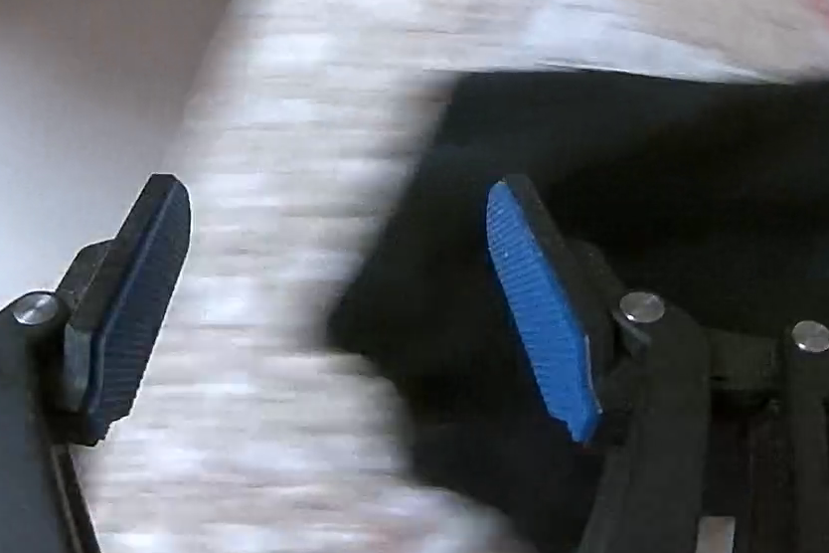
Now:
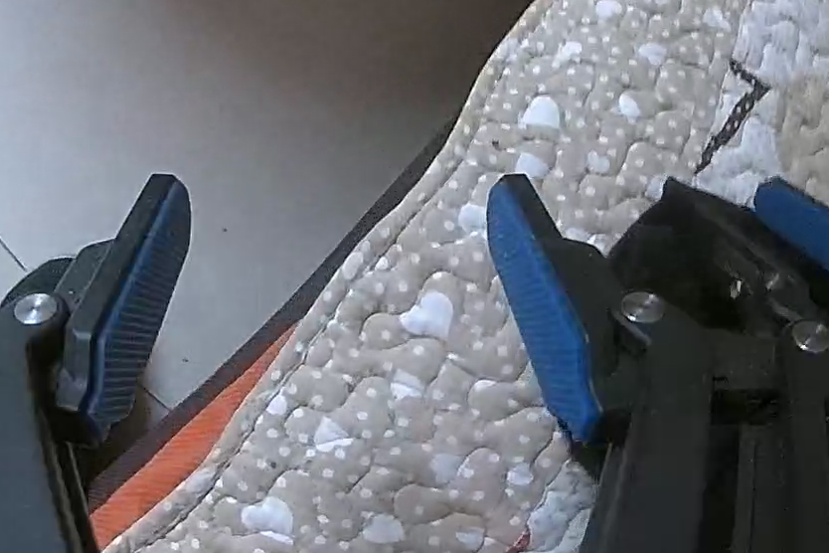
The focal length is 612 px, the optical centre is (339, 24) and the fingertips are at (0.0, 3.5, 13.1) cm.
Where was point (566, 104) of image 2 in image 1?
[327, 31]
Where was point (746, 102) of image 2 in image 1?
out of view
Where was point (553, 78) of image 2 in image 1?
[298, 8]
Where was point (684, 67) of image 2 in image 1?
out of view
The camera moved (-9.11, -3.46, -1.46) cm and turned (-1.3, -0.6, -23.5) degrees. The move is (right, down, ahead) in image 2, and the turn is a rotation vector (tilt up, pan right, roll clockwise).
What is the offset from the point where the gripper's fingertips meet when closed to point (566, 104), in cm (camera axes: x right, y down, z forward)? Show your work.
Match in image 1: (327, 31)
Lens distortion: small
Corrected for the turn = (327, 31) rotated by (1.3, 0.6, 23.5) degrees = (334, 13)
Parallax in x = 334 − 566 = -232 px
Pixels from centre = 334 − 339 = -5 px
Depth = (focal length × move right − pixels from centre × move ahead) ÷ parallax = (612 × (-9.11) − (-5) × (-1.46)) ÷ (-232) = (-5575.32 − 7.3) ÷ (-232) = -5582.62 ÷ (-232) = 24.1 cm
Right of the camera ≈ 9.4 cm
Down from the camera ≈ 3.3 cm
Offset = (right, down, depth) − fingertips = (9.4, 3.3, 24.1) − (0.0, 3.5, 13.1) = (9.4, -0.2, 11.0) cm
Would closing now pinch that exact spot? no
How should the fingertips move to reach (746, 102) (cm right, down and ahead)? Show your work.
Match in image 1: out of view, so can't triangulate
Depth by eye ≈ 22.2 cm
Right of the camera ≈ 17.6 cm
Down from the camera ≈ 3.4 cm
Offset = (right, down, depth) − fingertips = (17.6, 3.4, 22.2) − (0.0, 3.5, 13.1) = (17.6, -0.1, 9.1) cm
Would closing now pinch that exact spot? no
